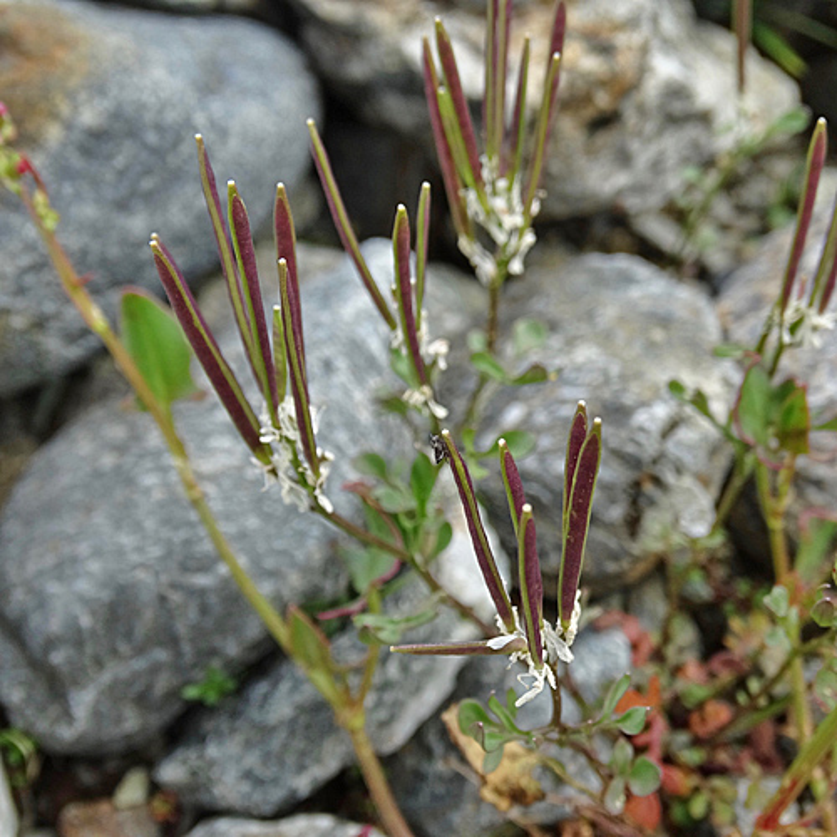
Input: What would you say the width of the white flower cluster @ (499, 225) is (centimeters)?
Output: That'd be about 1.0 cm.
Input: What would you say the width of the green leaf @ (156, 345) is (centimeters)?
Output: That'd be about 0.9 cm.
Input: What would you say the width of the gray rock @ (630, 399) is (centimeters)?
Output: That'd be about 5.8 cm.
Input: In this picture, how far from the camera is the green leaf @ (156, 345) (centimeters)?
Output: Roughly 19.4 cm from the viewpoint.
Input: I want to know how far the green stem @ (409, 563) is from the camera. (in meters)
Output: Depth: 0.167 m.
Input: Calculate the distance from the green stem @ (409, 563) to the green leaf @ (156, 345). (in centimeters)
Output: My estimate is 5.7 cm.
